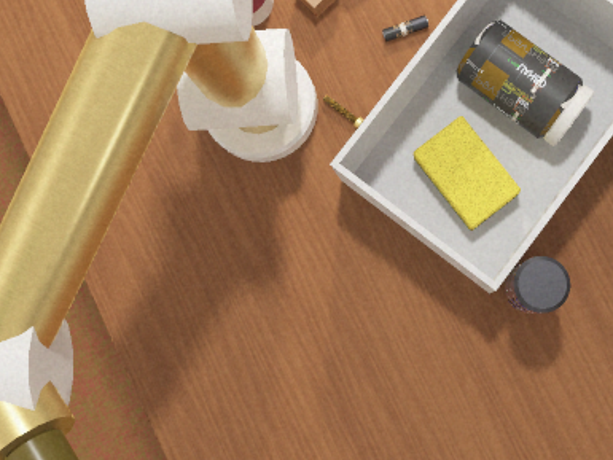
The sponge at (465, 172) is it farther from camera than the surface at (112, 424)? (yes/no)
Answer:
no
depth from camera for the surface at (548, 191)
(Unit: mm) Leave out the unit.
Answer:
1076
What's the depth to the surface at (209, 413) (mm)? Leave out the unit.
Answer:
1107
For this image, determine the depth of the surface at (500, 239). (Unit: mm) Leave out the unit.
Answer:
1079
Report the depth value at the surface at (433, 341). (Unit: mm) Leave out the unit.
Answer:
1082
